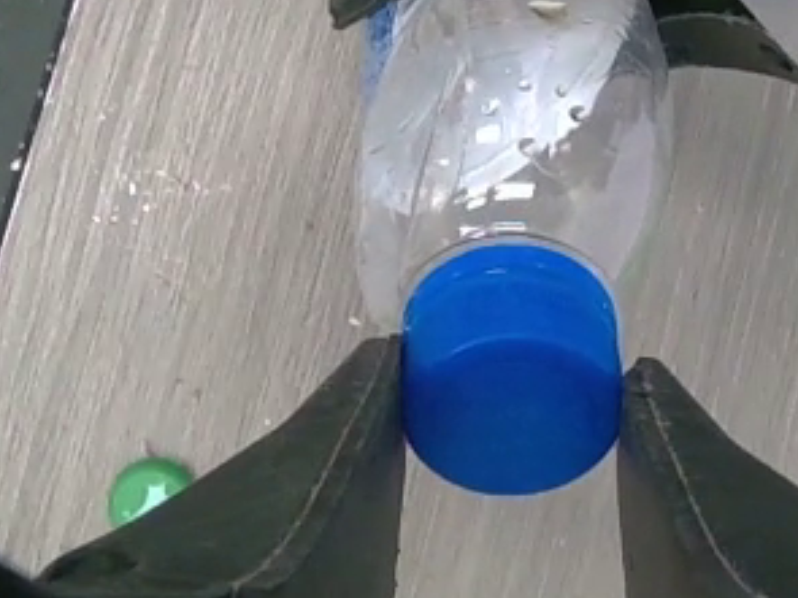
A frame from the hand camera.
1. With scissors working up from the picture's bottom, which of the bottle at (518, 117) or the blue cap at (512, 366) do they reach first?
the blue cap
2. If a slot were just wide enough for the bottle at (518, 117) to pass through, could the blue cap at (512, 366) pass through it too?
yes
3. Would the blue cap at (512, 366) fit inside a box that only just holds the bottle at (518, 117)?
yes
